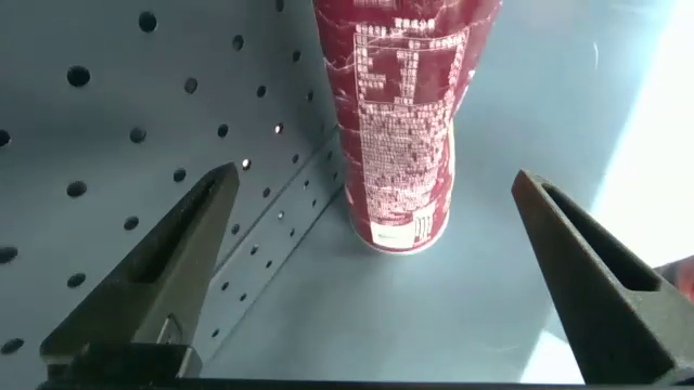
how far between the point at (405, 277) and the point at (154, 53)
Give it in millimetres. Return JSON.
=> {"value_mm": 179}
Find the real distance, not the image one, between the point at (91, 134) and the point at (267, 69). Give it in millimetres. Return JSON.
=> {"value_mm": 72}
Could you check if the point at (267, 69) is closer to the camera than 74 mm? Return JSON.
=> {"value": false}
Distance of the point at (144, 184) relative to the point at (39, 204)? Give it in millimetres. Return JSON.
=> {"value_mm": 31}
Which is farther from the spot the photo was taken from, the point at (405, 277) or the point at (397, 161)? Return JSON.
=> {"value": "point at (405, 277)"}
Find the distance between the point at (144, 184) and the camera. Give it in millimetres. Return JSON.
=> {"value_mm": 127}
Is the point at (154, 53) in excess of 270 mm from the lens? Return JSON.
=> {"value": false}
